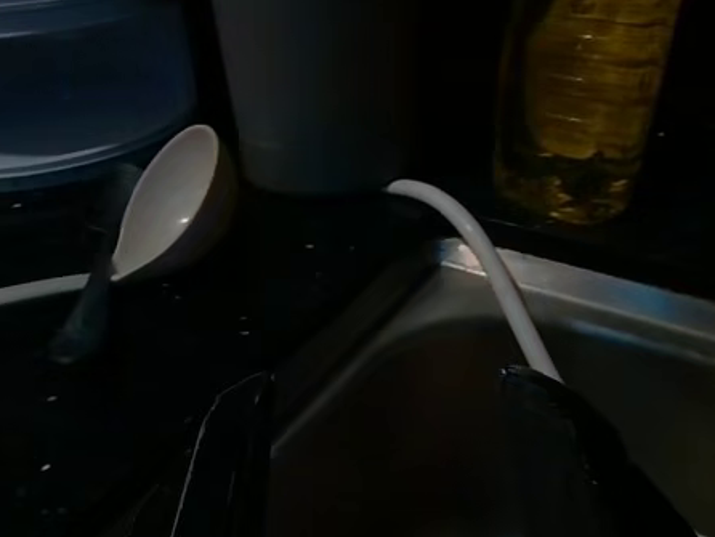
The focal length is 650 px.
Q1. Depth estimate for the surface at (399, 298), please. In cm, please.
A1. Estimated at 34 centimeters.

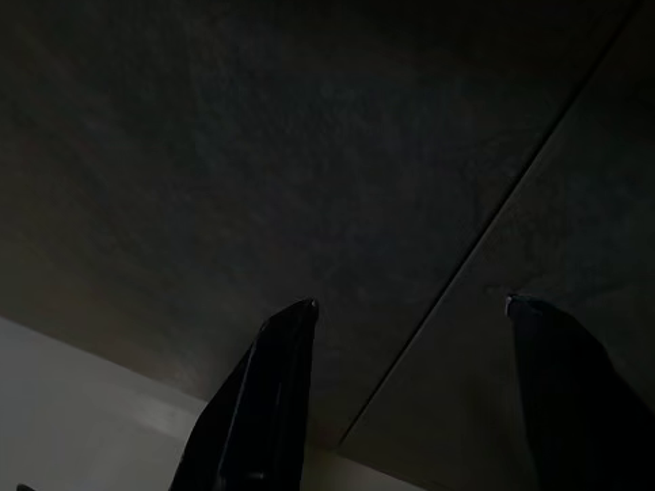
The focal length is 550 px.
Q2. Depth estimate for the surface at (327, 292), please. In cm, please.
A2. Estimated at 29 centimeters.

